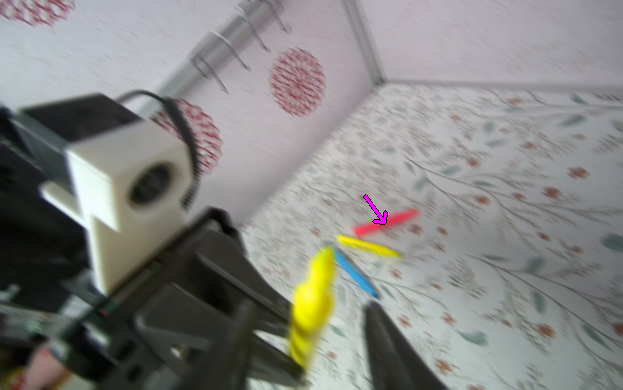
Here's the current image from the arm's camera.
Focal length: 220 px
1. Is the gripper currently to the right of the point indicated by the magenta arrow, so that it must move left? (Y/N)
N
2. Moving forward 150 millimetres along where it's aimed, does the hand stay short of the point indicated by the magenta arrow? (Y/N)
Y
